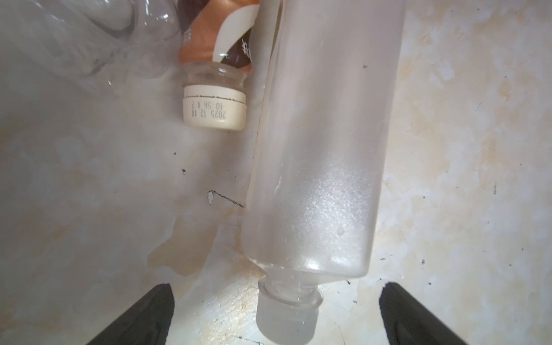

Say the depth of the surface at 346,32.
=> Roughly 89 mm.
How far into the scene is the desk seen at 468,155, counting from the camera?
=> Roughly 167 mm.
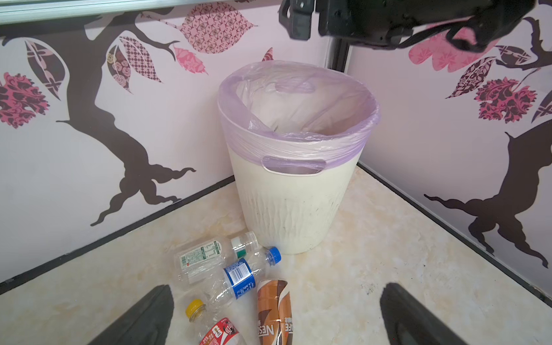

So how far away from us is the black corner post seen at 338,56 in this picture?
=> Its depth is about 659 mm.
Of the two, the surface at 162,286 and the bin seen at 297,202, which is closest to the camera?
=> That's the surface at 162,286.
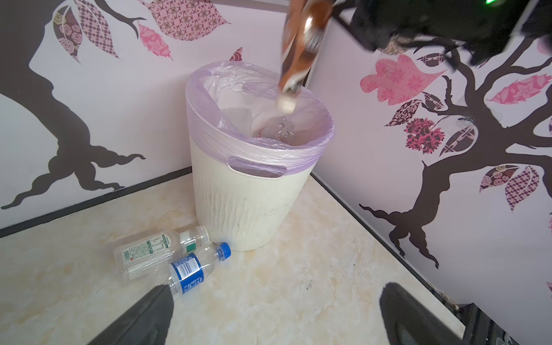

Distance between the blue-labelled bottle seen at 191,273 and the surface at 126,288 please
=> It comes to 125 mm.
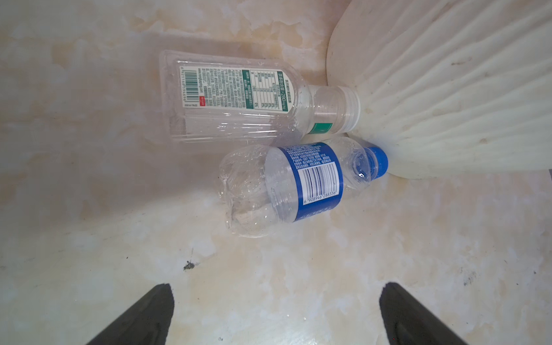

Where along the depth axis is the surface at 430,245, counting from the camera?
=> It's about 261 mm away.
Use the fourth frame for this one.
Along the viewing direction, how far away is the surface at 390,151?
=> It's 215 mm away.
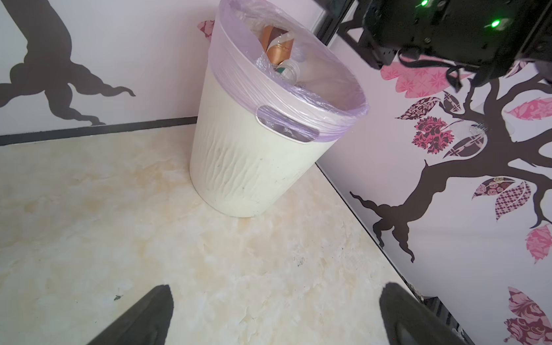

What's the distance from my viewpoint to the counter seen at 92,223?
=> I'd say 347 mm.
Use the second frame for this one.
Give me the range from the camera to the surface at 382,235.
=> Maybe 526 mm.
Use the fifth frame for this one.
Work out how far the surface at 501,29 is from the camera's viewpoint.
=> I'd estimate 167 mm.
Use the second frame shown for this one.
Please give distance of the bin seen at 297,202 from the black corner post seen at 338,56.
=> About 502 mm, straight-line.
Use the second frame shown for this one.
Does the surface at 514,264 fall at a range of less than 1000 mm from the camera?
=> Yes
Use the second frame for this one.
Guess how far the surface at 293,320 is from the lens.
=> About 402 mm.
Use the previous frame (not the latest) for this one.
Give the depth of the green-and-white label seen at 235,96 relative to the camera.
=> About 146 mm from the camera.
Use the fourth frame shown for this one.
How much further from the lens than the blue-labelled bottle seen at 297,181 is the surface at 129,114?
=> Estimated 23 mm.
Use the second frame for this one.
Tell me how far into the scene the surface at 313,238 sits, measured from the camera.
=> It's about 460 mm away.
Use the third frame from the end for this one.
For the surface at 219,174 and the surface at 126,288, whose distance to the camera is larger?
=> The surface at 126,288, it's more distant.
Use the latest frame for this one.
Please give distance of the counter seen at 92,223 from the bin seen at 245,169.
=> Approximately 256 mm.
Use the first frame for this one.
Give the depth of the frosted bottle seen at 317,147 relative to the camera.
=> It's 85 mm away.
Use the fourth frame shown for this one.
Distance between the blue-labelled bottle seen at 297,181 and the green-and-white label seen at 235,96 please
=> It comes to 68 mm.
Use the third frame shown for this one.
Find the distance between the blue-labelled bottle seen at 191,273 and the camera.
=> About 397 mm from the camera.
